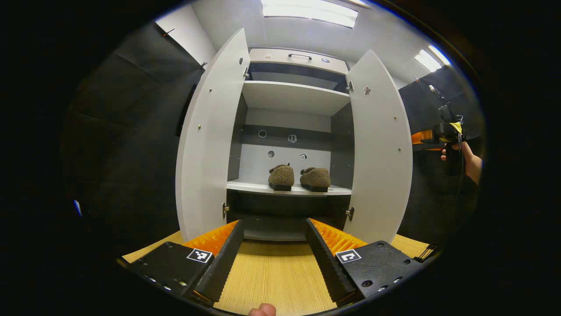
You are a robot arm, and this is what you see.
Please report the distance between the lens and the shoe cabinet at (x=289, y=57). I need it in centimetres. Roughly is fine. Spell it out.
Fifty-six centimetres.
Please report the distance between the lens and the spot at (x=316, y=192). I need it in centimetres. Roughly is fine. Spell it out.
Forty-nine centimetres.
Please report the distance between the lens and the spot at (x=365, y=67). I need it in centimetres. Roughly is fine. Spell it out.
Thirty-eight centimetres.
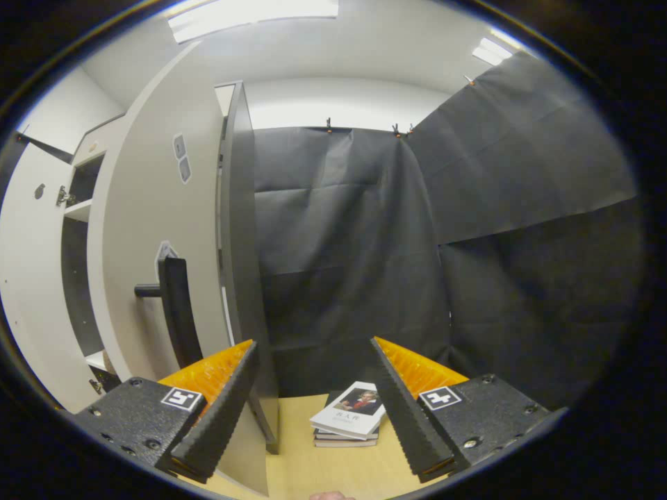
Please report the distance between the lens and the spot at (x=322, y=123). I need it in centimetres. Roughly is fine. Spell it out.
Ninety-eight centimetres.
Please report the distance between the lens and the spot at (x=374, y=143). I need it in centimetres. Roughly is fine. Spell it out.
One hundred centimetres.
Please report the distance between the lens and the spot at (x=462, y=310). I need it in centimetres. Roughly is fine. Spell it out.
Eighty-seven centimetres.
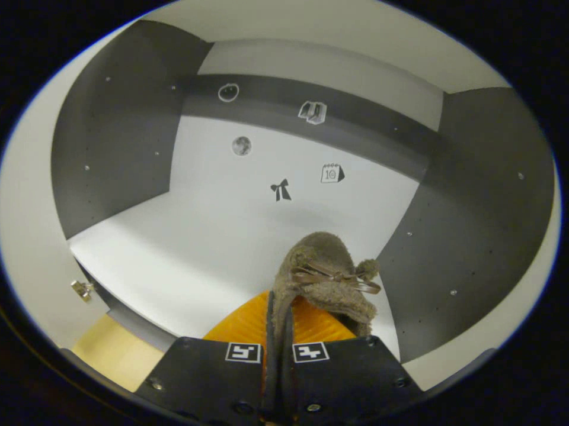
Please report the distance between the lens and the brown fuzzy shoe at (x=326, y=276). I need it in centimetres. Roughly is fine. Spell it out.
Twelve centimetres.
Please report the distance between the lens and the spot at (x=277, y=222). I need it in centimetres. Roughly is fine. Spell it out.
Thirty-seven centimetres.
Please report the distance between the lens and the spot at (x=332, y=328). I need it in centimetres. Roughly is fine. Spell it out.
Nine centimetres.
